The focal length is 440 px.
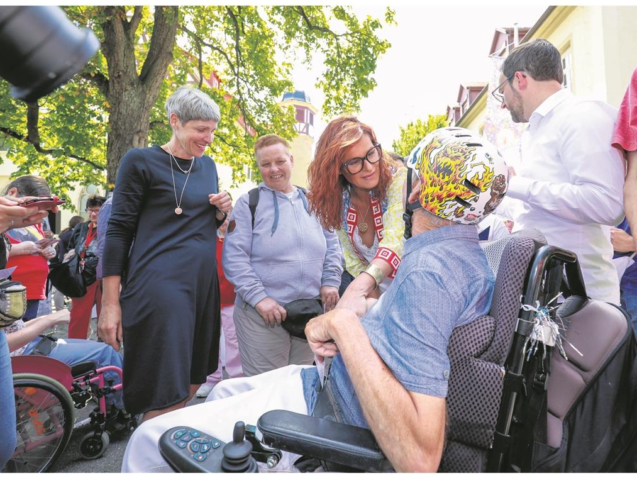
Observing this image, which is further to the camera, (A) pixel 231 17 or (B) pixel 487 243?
(A) pixel 231 17

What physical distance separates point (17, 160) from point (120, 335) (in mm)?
15826

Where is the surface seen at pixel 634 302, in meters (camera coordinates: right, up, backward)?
(2.03, -0.40, -2.80)

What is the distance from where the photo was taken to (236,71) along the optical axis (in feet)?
39.5

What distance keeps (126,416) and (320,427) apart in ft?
10.2

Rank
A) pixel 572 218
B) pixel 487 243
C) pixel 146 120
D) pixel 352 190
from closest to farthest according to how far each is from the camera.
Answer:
pixel 487 243 → pixel 572 218 → pixel 352 190 → pixel 146 120

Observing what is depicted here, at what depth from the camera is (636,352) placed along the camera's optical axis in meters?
1.22

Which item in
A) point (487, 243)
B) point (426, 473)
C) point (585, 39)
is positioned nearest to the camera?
point (426, 473)

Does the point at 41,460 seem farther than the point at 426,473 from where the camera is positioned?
Yes

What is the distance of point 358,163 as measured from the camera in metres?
2.51

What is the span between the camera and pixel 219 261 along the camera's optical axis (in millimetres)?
5020

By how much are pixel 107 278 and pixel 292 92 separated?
12.8 m

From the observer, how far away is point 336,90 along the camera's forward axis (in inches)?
413

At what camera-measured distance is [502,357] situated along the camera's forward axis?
3.97 ft

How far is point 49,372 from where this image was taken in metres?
3.20

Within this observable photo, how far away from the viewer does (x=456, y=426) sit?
1228mm

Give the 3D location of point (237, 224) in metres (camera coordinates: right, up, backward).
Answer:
(-0.61, 0.11, -3.28)

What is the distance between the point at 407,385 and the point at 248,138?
508 inches

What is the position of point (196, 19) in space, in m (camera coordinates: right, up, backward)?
(-3.24, 5.83, -11.64)

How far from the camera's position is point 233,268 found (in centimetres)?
319

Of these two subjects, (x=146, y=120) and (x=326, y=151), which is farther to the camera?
(x=146, y=120)

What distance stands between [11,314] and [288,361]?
2083 mm

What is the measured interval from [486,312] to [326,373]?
63 cm
